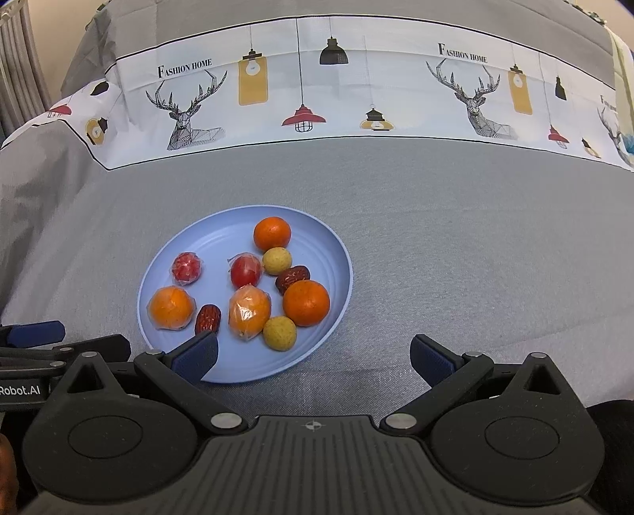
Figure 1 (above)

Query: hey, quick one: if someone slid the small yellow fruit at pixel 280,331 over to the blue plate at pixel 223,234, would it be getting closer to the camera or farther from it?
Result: farther
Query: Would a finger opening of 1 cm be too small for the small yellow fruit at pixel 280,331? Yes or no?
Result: yes
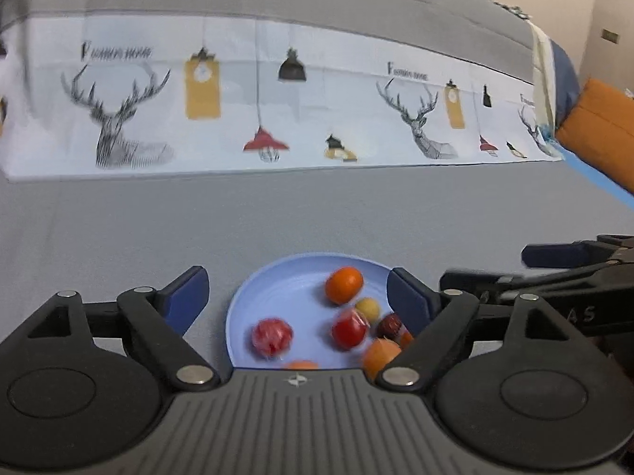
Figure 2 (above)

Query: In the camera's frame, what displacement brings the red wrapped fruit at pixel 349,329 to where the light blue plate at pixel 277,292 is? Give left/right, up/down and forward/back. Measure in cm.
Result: 6.2 cm left, 1.9 cm up and 4.4 cm forward
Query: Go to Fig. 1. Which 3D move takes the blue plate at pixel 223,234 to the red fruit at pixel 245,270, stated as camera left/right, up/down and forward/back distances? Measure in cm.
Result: 4.1 cm right, 3.9 cm down and 6.2 cm back
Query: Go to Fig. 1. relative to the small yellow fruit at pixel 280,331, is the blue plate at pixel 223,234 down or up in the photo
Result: up
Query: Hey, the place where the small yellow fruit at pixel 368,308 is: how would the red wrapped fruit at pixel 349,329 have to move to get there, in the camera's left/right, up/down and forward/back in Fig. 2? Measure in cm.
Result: 2.0 cm right, 0.9 cm up and 2.6 cm forward
